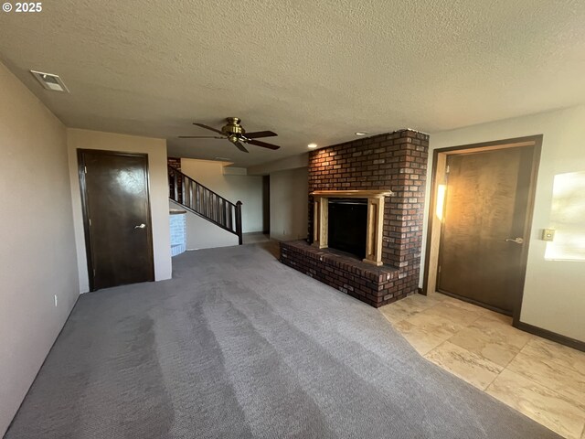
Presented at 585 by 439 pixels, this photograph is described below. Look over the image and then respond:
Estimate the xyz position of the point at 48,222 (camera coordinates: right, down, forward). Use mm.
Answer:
(-2384, 31, 2334)

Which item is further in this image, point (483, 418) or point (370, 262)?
point (370, 262)

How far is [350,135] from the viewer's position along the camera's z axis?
11.7 feet

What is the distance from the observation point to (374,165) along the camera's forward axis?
358 centimetres

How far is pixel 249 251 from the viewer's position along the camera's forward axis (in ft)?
19.8

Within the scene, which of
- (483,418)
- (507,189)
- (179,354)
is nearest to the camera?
(483,418)

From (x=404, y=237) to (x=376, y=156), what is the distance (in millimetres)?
1241

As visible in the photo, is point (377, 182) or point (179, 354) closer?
point (179, 354)

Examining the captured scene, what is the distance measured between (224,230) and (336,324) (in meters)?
4.62

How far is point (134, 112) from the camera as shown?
2533 millimetres

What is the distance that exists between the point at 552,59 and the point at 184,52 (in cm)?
226

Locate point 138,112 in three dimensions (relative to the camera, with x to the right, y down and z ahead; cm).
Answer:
(-163, -113, 253)

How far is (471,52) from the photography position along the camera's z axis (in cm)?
142

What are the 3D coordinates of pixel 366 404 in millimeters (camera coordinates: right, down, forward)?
(501, 1261, 1625)

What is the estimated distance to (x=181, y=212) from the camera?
18.7ft

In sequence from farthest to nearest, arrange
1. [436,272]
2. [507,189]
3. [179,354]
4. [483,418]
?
1. [436,272]
2. [507,189]
3. [179,354]
4. [483,418]

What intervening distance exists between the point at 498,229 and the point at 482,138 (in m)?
1.13

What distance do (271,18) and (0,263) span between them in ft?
6.99

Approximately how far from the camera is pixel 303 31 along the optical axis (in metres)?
1.25

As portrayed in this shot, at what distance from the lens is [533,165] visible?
2504 millimetres

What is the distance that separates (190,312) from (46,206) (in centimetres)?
179

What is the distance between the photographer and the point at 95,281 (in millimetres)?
3523

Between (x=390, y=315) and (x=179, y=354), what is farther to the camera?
(x=390, y=315)
